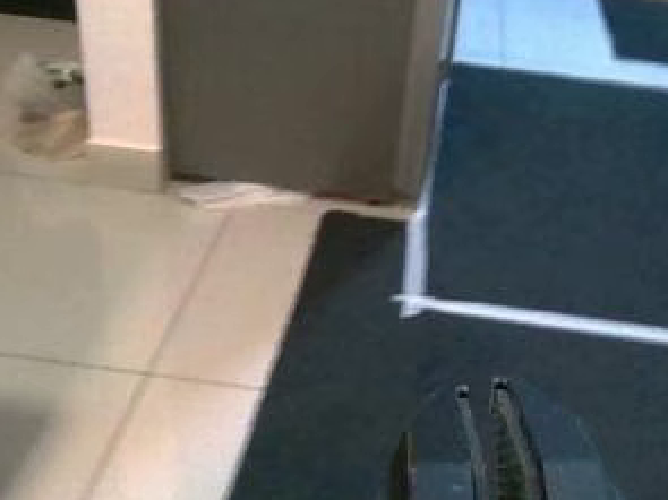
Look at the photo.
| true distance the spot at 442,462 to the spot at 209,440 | 1112 mm |
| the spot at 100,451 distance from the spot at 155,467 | 74 mm |
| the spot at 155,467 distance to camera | 1121 mm |
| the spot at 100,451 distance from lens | 1140 mm |
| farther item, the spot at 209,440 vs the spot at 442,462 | the spot at 209,440 |
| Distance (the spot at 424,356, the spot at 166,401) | 371 mm |
